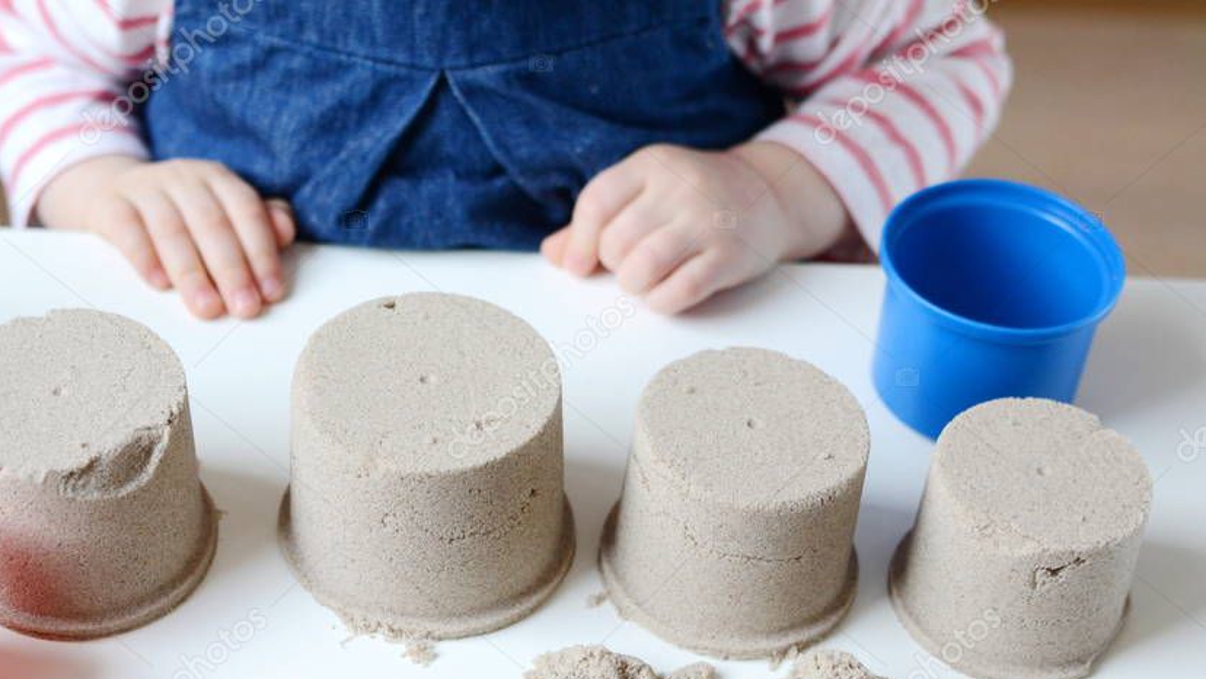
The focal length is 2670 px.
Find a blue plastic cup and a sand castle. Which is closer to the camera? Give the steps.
Blue plastic cup: at (988, 296), depth ≈ 99.3 cm
Sand castle: at (428, 469), depth ≈ 86.4 cm
Compare the depths: 86.4 < 99.3
Answer: sand castle
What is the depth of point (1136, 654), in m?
0.902
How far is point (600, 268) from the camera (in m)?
1.021
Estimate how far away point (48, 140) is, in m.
1.090
